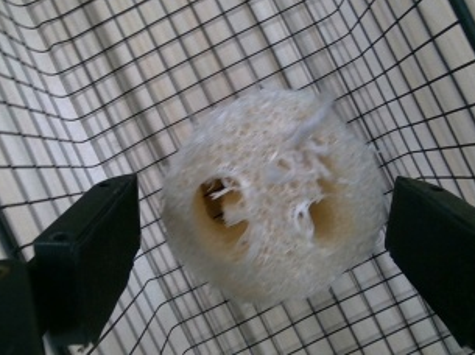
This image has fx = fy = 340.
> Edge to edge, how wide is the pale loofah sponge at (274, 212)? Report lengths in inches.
2.3 inches.
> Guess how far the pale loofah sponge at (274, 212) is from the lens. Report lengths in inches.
3.6 inches.
